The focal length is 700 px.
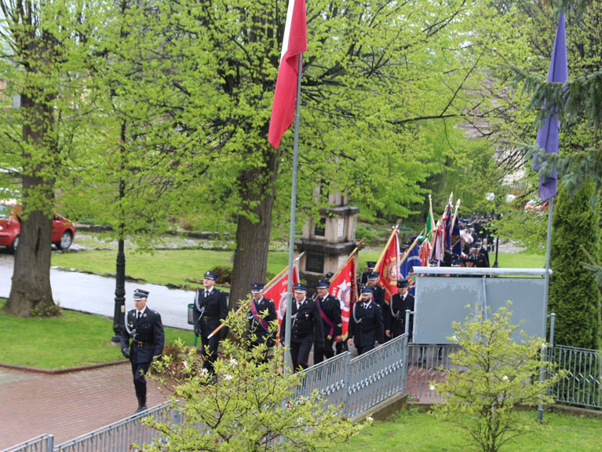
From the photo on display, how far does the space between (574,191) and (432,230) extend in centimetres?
974

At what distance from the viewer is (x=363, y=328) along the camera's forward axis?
1262 centimetres

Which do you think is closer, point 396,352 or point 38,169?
point 396,352

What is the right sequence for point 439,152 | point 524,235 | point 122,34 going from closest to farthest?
1. point 122,34
2. point 524,235
3. point 439,152

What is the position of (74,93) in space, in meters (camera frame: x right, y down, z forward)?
(-5.03, -2.94, 15.50)

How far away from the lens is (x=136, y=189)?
14.6 metres

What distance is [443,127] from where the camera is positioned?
2049 centimetres

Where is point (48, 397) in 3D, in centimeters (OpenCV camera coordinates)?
(-405, 274, 1119)

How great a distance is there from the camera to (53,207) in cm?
1639

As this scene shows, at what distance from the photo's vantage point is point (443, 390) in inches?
337

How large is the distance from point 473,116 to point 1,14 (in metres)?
11.6

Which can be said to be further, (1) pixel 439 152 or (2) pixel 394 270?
(1) pixel 439 152

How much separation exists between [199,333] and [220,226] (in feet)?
18.5

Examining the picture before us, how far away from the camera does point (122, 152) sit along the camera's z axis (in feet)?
46.6

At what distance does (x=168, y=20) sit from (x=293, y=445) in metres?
10.4

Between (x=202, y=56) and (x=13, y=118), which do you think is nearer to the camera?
(x=202, y=56)

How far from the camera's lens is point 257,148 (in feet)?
48.1

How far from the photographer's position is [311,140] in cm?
1499

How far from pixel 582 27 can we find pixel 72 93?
13622 mm

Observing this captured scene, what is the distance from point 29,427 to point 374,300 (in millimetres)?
6754

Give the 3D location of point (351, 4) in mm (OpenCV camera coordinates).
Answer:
(1047, -4617, 14704)

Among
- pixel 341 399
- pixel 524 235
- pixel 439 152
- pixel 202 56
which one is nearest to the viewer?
pixel 341 399

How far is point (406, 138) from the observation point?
15.3 meters
